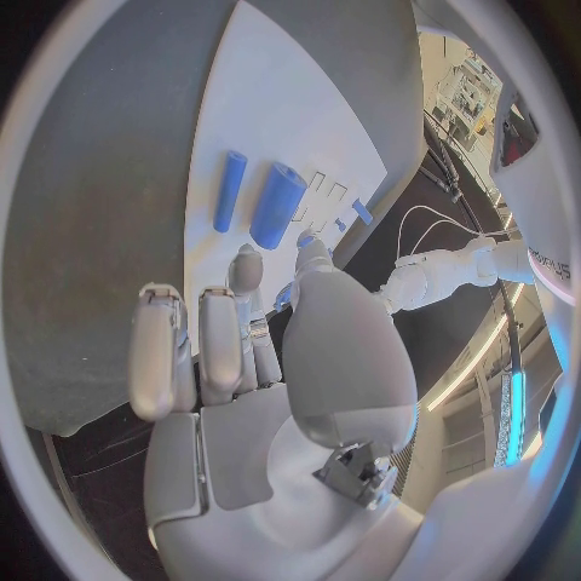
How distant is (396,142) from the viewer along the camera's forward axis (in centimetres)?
22.6

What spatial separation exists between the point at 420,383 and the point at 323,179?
1279mm

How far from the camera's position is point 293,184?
0.12 meters

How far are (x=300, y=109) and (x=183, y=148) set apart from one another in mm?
90

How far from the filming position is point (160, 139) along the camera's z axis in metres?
0.06

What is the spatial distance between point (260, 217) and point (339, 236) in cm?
29.4

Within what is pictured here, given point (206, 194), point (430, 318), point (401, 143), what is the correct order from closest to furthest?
point (206, 194)
point (401, 143)
point (430, 318)

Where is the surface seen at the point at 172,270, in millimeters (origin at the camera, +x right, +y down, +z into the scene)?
(-105, -14, 132)

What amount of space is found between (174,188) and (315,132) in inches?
4.92

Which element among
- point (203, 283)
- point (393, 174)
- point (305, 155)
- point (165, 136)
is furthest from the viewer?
point (393, 174)

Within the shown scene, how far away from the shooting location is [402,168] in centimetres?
35.0

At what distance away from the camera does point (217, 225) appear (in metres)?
0.12

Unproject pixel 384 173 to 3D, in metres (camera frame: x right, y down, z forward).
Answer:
(0.223, -0.208, 0.290)

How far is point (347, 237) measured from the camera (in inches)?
18.34

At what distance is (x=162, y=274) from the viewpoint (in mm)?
126

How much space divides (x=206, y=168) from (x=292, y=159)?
0.260 ft

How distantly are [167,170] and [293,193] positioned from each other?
94 millimetres

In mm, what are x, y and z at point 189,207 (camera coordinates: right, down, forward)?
(-70, -48, 103)

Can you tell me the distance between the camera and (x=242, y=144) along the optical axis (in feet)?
0.31

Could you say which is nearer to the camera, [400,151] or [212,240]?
[212,240]

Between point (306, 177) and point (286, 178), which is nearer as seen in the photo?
point (286, 178)

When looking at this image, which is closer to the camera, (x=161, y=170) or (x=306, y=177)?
(x=161, y=170)

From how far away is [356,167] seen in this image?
0.21 m
